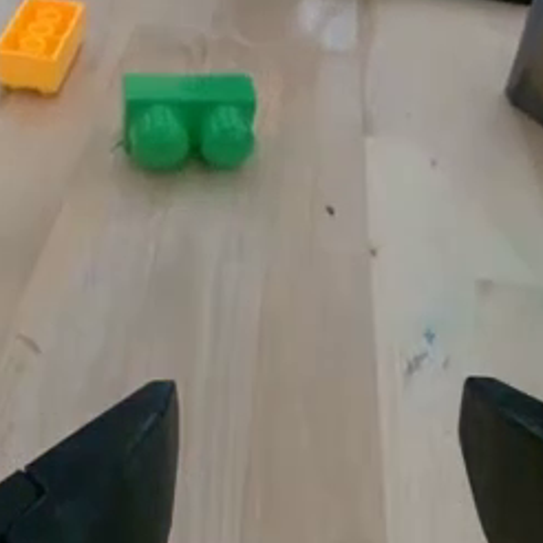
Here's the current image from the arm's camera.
If the orange block at (40, 38) had to go to where the green block at (188, 111) is, what would the move be in the camera's left/right, up/down and forward/back directions? I need it in metres. Count left and down and forward as positive.
(-0.080, 0.047, -0.037)
Does the green block at (188, 111) have a width below 0.072 m? (Y/N)
Y.
